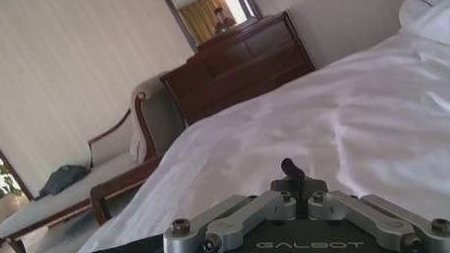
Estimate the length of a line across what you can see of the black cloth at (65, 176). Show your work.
Actual size ≈ 44.1 cm
Opposite edges: (40, 192), (82, 166)
Size in the image = √((82 − 40)² + (192 − 166)²) = 49 px
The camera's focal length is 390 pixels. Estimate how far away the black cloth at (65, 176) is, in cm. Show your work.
Depth = focal length × actual size ÷ size in the image = 390 × 44.1 ÷ 49 = 351.0 cm
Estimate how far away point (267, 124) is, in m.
1.12
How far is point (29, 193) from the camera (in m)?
4.03
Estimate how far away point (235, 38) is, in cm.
306.1
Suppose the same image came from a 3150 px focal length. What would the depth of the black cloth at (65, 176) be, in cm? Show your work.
Depth = focal length × actual size ÷ size in the image = 3150 × 44.1 ÷ 49 = 2835.0 cm
